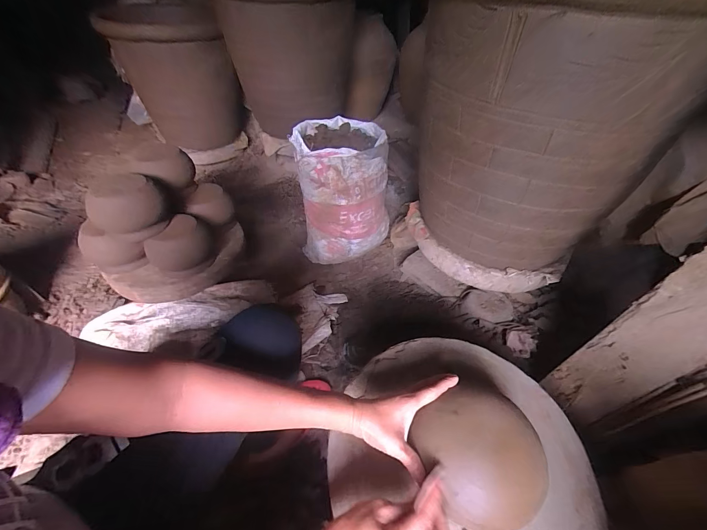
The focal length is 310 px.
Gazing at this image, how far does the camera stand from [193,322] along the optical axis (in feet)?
2.812

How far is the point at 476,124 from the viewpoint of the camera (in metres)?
0.509

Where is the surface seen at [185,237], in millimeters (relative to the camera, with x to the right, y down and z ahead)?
(-395, -66, 736)

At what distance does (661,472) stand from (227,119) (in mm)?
1615

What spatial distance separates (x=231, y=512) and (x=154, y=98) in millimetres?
1329

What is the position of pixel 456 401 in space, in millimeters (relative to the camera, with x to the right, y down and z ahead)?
(126, 166, 381)

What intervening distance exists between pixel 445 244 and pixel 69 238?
1.304m

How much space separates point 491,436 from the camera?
346mm

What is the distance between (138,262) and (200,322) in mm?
218

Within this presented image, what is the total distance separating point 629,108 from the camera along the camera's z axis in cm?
42.0

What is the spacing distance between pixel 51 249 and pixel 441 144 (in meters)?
1.359

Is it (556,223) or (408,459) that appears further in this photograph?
(556,223)

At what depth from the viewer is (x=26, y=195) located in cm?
132.2

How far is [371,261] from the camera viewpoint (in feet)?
3.604

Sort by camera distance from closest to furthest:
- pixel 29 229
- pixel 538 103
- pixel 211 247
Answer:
1. pixel 538 103
2. pixel 211 247
3. pixel 29 229

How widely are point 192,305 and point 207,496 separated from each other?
464 millimetres

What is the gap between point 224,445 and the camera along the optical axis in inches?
15.73

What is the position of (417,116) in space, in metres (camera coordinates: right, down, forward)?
(0.266, -0.618, 1.300)

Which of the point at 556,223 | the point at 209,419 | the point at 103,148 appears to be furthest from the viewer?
the point at 103,148

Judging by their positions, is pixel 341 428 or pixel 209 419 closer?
pixel 209 419

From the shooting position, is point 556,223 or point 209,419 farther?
point 556,223

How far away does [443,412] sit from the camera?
0.374 metres

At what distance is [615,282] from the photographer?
932mm
